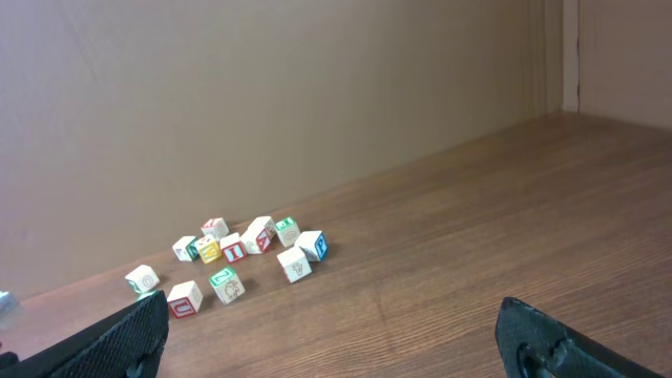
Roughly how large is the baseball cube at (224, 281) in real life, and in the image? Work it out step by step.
Real size ~ 4.1 cm
Endpoints: (218, 272), (236, 298)
Size in pixels = sqrt((236 - 218)**2 + (298 - 272)**2) = 32 px
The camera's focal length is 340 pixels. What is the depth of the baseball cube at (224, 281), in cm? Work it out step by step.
Depth = focal length * real size / size in pixels = 340 * 4.1 / 32 = 43.6 cm
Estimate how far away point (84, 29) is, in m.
0.492
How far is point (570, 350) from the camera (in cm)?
6.7
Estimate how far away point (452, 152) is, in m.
0.640
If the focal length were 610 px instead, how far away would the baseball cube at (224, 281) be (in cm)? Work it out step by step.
Depth = focal length * real size / size in pixels = 610 * 4.1 / 32 = 78.2 cm
